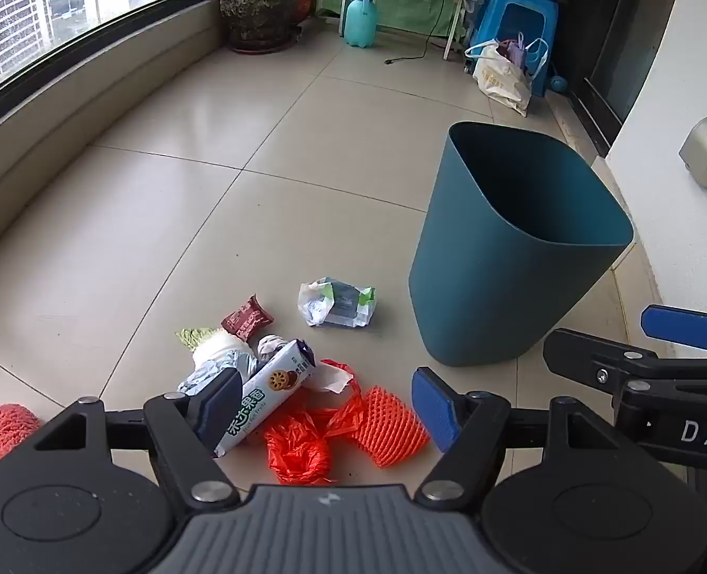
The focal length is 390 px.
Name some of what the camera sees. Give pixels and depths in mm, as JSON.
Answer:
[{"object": "beige tiled floor", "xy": [237, 152], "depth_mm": 811}, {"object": "dark teal plastic bin", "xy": [506, 268], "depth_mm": 370}]

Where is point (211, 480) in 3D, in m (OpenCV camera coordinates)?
(-0.025, 0.035, 0.061)

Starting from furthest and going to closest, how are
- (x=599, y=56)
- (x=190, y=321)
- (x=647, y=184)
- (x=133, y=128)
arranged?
(x=599, y=56) → (x=133, y=128) → (x=647, y=184) → (x=190, y=321)

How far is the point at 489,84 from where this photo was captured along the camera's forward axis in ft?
3.851

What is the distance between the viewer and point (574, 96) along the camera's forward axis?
122.9cm

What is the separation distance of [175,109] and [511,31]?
121.9 centimetres

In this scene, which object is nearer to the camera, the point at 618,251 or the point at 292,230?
the point at 618,251

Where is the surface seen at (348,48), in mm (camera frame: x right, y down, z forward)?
(-5, -925, 1317)

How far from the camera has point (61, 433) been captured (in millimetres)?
69

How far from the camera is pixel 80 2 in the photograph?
1.999 ft

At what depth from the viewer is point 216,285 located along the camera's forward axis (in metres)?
0.591

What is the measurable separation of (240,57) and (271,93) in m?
0.344

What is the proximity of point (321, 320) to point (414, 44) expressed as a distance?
4.727 ft

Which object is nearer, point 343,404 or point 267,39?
point 343,404

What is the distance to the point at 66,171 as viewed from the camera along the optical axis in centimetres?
71.2

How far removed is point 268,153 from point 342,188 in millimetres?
198

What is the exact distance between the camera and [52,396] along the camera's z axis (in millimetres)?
429

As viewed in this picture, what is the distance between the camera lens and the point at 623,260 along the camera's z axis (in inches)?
28.43
